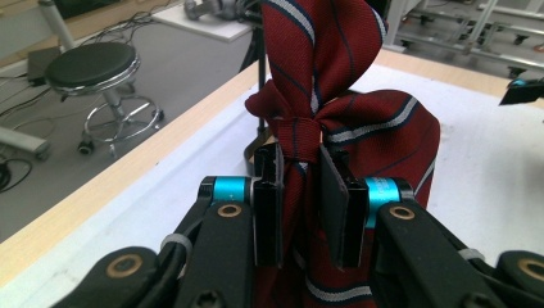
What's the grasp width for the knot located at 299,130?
1.4 cm.
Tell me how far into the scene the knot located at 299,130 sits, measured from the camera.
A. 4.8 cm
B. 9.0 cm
B
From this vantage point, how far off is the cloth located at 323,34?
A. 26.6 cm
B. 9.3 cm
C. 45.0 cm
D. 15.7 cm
B
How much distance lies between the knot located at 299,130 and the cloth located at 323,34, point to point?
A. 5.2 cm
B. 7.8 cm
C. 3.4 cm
C
